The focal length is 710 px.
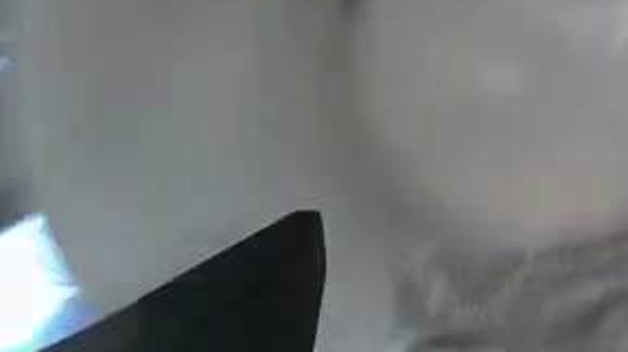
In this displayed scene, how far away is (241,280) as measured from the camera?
84mm

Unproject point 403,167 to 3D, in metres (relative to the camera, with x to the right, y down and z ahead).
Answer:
(0.021, -0.002, 0.160)

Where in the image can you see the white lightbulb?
(543,51)

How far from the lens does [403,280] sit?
0.545 ft

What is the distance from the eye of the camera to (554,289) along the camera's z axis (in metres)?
0.159

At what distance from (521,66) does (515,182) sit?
0.084ft

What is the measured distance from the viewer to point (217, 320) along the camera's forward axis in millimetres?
77

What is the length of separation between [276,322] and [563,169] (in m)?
0.084

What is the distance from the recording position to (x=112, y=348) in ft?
0.234

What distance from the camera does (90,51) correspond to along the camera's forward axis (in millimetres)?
128

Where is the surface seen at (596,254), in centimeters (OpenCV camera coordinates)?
(6.4, 1.8, 15.4)

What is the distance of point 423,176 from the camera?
0.159 m

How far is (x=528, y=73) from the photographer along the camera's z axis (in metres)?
0.147
